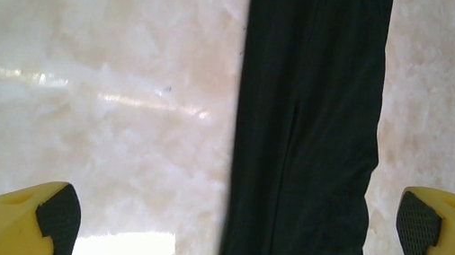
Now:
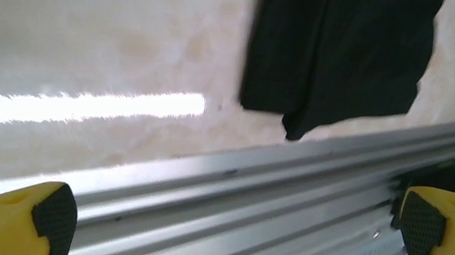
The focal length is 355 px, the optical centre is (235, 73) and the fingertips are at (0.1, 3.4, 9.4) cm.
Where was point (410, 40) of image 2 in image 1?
[347, 218]
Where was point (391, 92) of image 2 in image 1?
out of view
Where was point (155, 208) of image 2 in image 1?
out of view
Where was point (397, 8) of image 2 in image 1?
[332, 194]
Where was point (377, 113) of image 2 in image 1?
out of view
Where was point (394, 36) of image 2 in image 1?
[333, 216]
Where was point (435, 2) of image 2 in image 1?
[362, 185]
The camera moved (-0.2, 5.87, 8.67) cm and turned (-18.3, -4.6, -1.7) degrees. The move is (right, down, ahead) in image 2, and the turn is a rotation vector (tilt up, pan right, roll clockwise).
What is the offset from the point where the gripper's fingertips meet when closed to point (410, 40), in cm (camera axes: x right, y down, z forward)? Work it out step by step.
Match in image 1: (347, 218)
Lens distortion: small
Without the rotation = (347, 218) rotated by (18.3, 4.6, 1.7) degrees = (367, 103)
Shift in y = 103 - 40 = 63 px
Pixels from centre = 103 - 73 = 30 px
Depth = (focal length * move down - pixels from centre * move ahead) / shift = (355 * 5.87 - 30 * 8.67) / 63 = (2083.85 - 260.1) / 63 = 1823.75 / 63 = 28.9 cm
Right of the camera ~ 14.4 cm
Down from the camera ~ -2.6 cm
From the fingertips = (right, down, depth) - fingertips = (14.4, -2.6, 28.9) - (0.1, 3.4, 9.4) = (14.3, -6.0, 19.5) cm
Between the fingers? no
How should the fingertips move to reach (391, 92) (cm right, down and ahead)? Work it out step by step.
Match in image 1: out of view, so can't triangulate
Estimated depth ~ 30.1 cm
Right of the camera ~ 13.4 cm
Down from the camera ~ 1.6 cm
From the fingertips = (right, down, depth) - fingertips = (13.4, 1.6, 30.1) - (0.1, 3.4, 9.4) = (13.3, -1.8, 20.7) cm
Between the fingers? no
